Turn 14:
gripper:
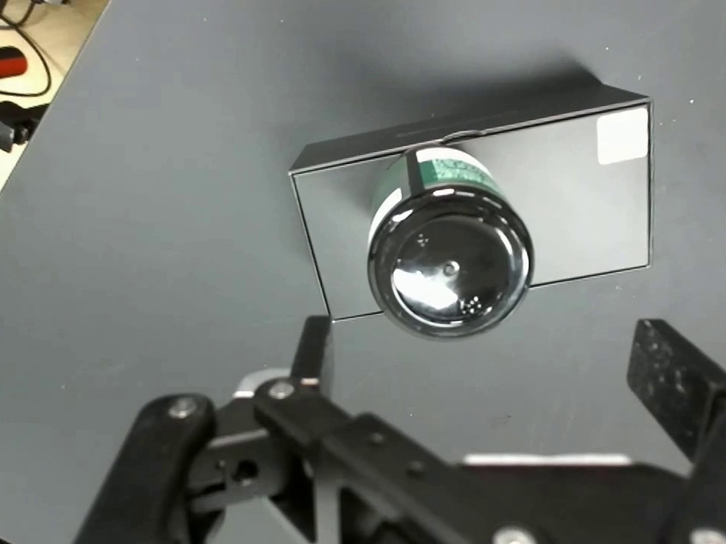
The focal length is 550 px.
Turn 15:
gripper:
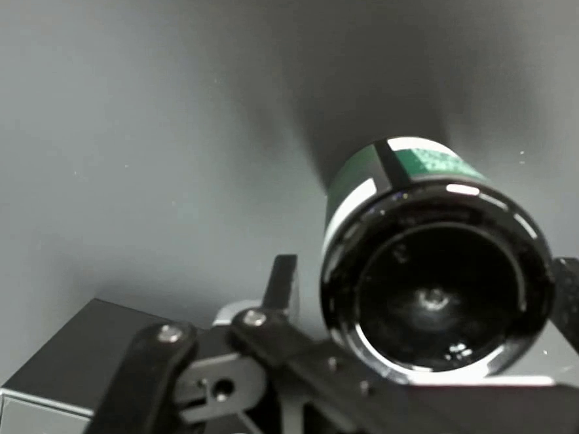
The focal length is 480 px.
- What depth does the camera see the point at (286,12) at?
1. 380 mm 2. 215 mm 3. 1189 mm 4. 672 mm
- 2.
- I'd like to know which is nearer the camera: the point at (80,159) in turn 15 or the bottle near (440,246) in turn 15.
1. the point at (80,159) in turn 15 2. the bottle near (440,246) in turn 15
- 2.
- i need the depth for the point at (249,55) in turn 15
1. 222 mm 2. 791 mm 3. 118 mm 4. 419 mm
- 1.
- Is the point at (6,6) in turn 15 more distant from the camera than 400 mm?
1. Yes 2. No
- 2.
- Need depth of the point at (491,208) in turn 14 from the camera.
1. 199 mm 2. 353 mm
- 1.
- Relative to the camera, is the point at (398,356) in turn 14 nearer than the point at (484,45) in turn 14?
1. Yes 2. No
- 2.
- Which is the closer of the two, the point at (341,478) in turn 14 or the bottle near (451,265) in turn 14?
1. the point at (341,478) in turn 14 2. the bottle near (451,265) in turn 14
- 1.
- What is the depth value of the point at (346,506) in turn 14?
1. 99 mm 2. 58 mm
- 1.
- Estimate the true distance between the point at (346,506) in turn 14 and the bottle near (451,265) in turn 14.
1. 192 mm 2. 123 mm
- 2.
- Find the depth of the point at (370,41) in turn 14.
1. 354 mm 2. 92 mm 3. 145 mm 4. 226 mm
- 1.
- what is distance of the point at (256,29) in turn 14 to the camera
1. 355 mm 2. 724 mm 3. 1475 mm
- 1.
